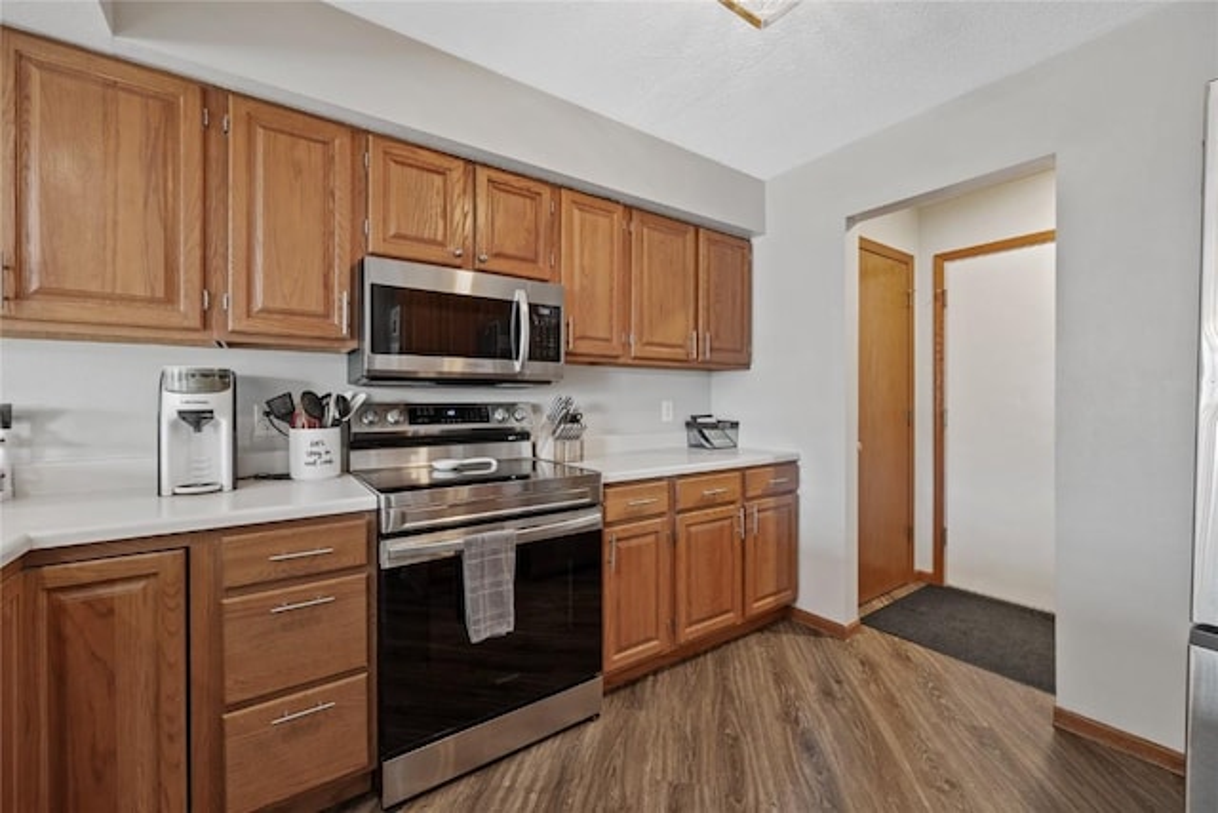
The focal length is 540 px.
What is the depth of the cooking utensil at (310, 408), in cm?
192.3
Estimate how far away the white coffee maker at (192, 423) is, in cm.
165.5
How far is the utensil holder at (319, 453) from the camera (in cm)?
189.3
